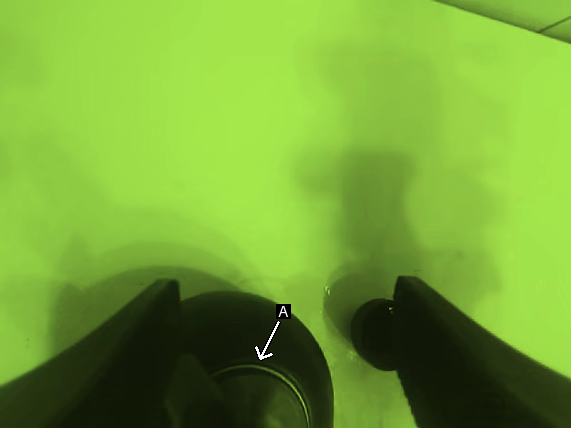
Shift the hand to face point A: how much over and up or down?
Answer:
0.012 metres left / 0.107 metres down.
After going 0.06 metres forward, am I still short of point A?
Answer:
Yep.
